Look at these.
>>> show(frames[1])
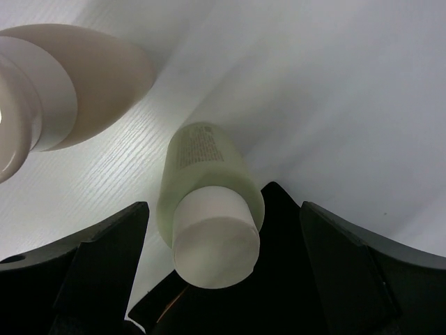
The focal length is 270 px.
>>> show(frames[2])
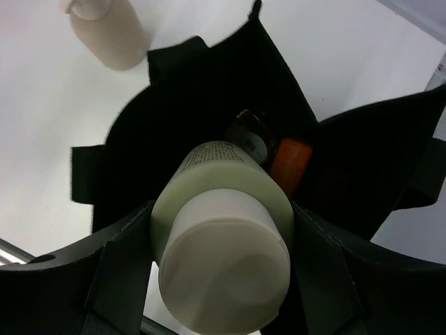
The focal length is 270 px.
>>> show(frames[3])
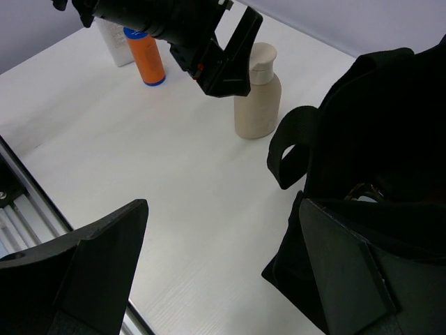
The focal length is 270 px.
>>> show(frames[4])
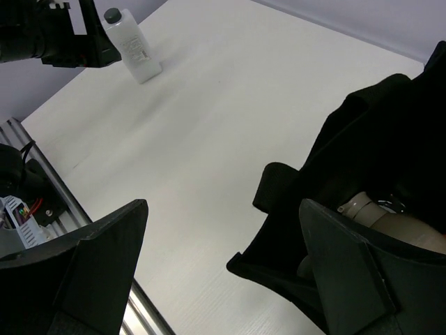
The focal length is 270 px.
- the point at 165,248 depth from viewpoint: 508 mm
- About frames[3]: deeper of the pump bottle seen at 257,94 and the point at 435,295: the pump bottle seen at 257,94
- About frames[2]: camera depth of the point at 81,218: 465 mm
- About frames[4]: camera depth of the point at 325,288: 114 mm
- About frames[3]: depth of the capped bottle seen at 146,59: 578 mm
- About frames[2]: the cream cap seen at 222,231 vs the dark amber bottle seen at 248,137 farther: the dark amber bottle
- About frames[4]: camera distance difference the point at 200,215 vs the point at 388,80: 318 mm
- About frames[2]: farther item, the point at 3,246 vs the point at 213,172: the point at 3,246
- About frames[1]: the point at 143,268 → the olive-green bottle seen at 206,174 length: 223 mm
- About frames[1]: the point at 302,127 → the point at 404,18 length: 136 mm
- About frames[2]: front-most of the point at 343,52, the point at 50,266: the point at 50,266
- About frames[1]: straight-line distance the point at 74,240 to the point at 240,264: 84 mm
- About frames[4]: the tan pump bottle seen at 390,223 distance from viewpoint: 347 mm
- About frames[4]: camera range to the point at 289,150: 540 mm
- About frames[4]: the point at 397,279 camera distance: 65 mm
